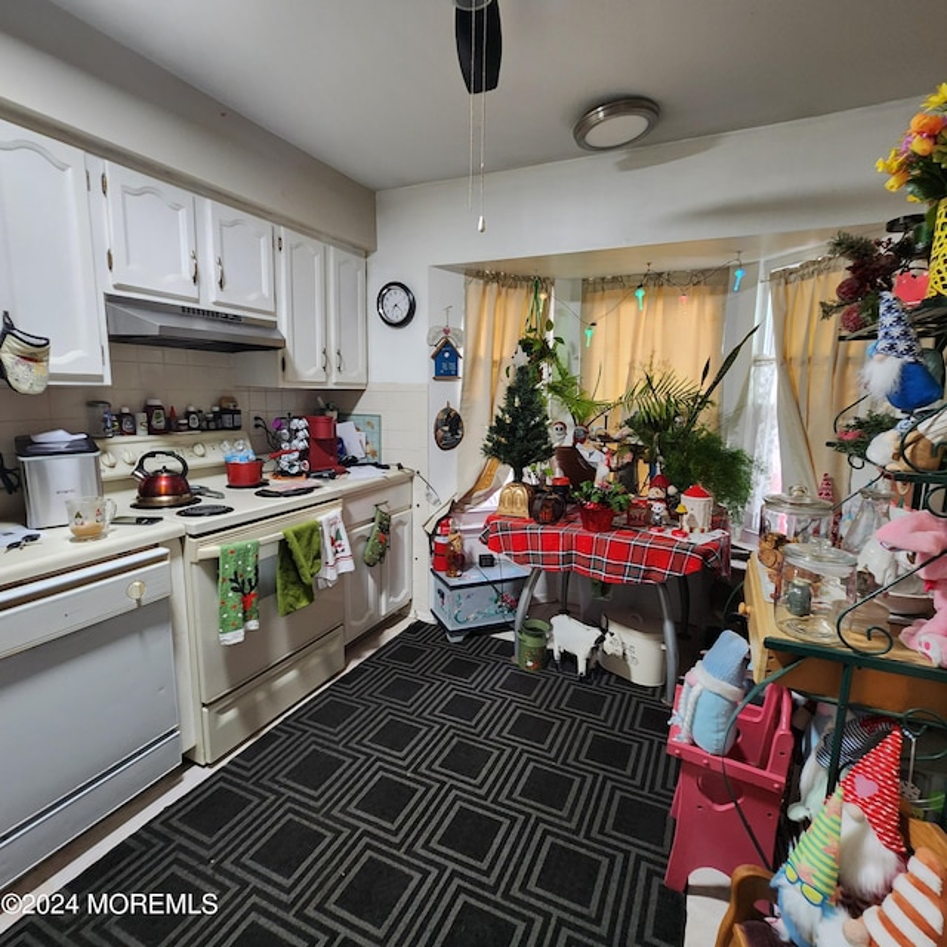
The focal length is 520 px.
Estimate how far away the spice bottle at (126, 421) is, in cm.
208.2
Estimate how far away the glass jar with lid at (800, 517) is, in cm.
151.4
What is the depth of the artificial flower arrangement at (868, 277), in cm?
128.1
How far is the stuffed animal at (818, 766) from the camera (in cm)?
120.4
